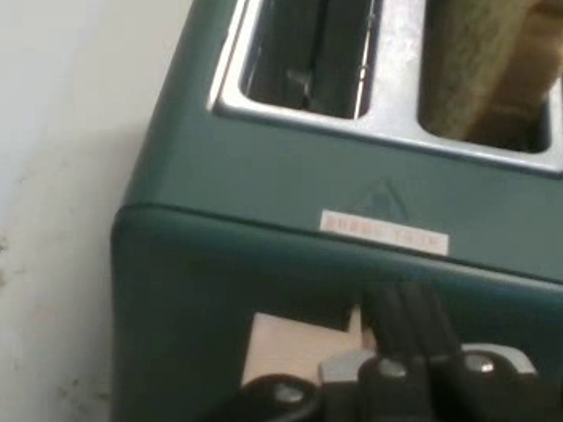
I want to know how far the dark green two-slot toaster near (195, 258) is from the camera. -> Approx. 22.8 centimeters.
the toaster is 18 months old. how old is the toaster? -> the toaster is 18 months old.
Is the point at (294, 45) in front of the point at (246, 268), as seen from the camera? (yes/no) -> No.
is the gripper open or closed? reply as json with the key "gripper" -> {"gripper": "closed"}
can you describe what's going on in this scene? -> a dark green toaster with metal-rimmed slots sits on a pale, slightly marked surface, and there's bread in the slot on the right. black gripper fingers reach in from the bottom, near a light wooden piece at the front of the toaster. a small pale label with reddish print is stuck along the top edge.
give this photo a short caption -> gripper by a green toaster
